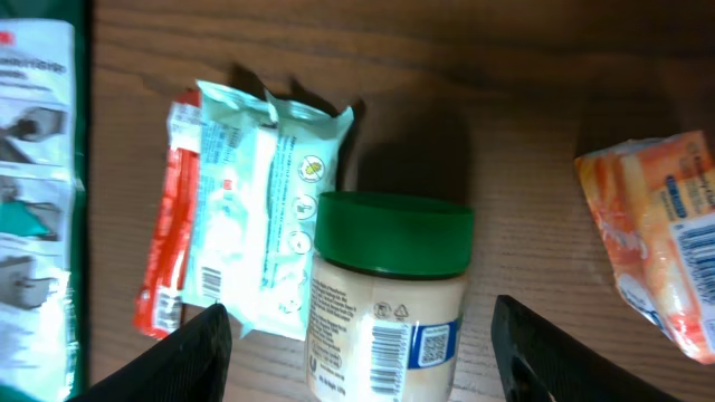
The gap from the gripper tips to the teal pack at (272,140) is around 0.11 metres.
The lateral move that lines the hand up with the orange pack at (646,178) is 0.10 metres to the right.
The separation between the fingertips and the orange packet at (158,317) measures 0.18 metres.
